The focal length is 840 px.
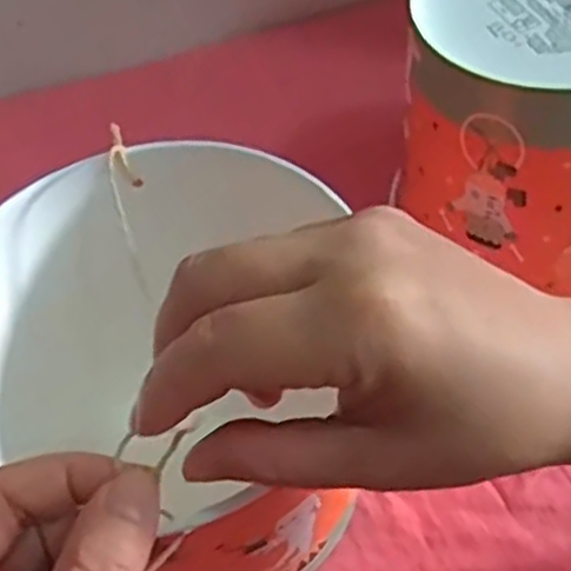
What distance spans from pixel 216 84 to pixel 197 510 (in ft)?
1.494

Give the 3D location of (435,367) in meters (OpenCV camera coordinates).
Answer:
(0.035, 0.019, 0.192)

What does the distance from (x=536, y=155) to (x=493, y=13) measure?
0.076 meters

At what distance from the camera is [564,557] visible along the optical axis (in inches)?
13.91

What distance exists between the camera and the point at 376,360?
7.46 inches

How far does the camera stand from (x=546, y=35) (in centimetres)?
37.5

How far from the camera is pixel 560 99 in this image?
351 mm

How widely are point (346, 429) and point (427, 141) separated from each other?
222 mm

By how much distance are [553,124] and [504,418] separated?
196mm

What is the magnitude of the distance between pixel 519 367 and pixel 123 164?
0.203 m

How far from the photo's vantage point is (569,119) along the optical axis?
355mm

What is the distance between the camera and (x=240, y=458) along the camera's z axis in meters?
0.223

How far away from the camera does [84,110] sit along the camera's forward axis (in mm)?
650

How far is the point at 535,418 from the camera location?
20.5 cm

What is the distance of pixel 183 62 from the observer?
0.665m

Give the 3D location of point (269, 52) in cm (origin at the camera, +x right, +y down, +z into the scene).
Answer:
(-1.1, -17.2, 64.3)

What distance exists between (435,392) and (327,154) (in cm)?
40.1

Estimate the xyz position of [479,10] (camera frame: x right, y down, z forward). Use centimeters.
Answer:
(9.0, -12.6, 39.1)
